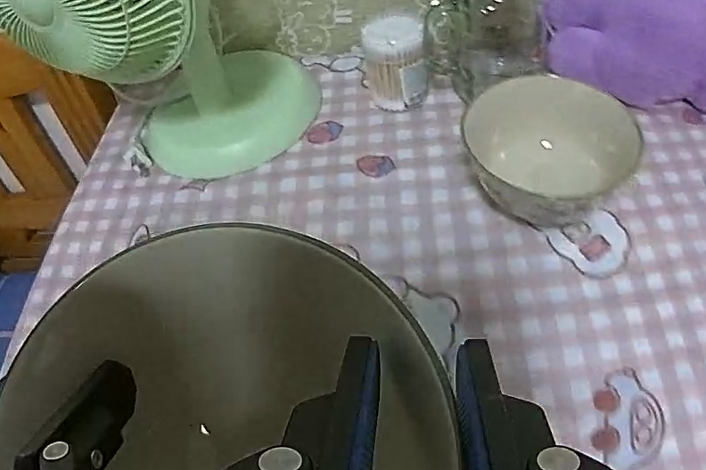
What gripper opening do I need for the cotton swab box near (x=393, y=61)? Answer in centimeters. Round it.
5 cm
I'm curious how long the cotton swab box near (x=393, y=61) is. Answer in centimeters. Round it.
9 cm
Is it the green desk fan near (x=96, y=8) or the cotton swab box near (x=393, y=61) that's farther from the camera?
the cotton swab box
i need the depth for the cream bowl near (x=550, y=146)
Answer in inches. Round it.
16 in
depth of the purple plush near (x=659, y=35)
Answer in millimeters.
432 mm
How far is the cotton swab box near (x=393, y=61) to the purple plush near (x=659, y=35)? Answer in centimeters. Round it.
24 cm
